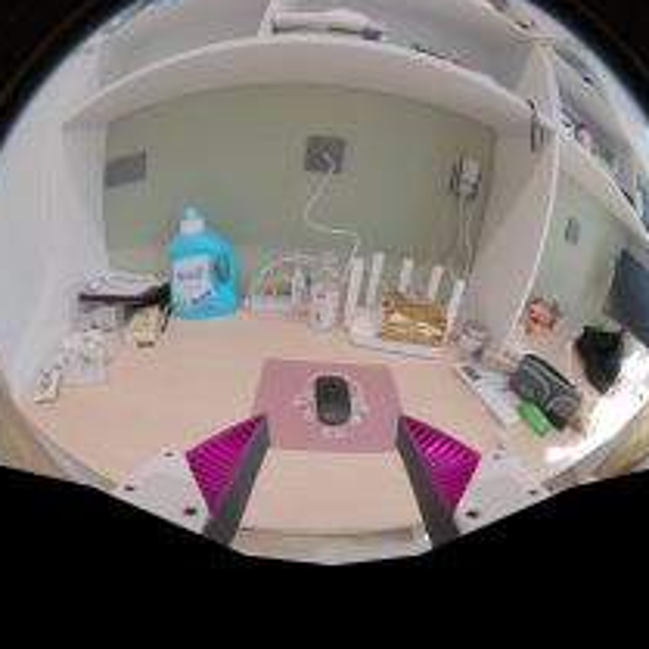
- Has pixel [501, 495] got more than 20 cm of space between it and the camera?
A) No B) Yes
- A
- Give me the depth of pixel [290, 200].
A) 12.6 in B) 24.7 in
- B
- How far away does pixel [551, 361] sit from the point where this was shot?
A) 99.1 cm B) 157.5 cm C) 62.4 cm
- C
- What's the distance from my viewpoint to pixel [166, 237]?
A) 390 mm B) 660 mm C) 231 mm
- B
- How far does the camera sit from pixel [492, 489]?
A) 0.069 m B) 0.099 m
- A
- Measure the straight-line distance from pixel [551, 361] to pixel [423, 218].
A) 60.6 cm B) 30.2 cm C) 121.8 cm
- A
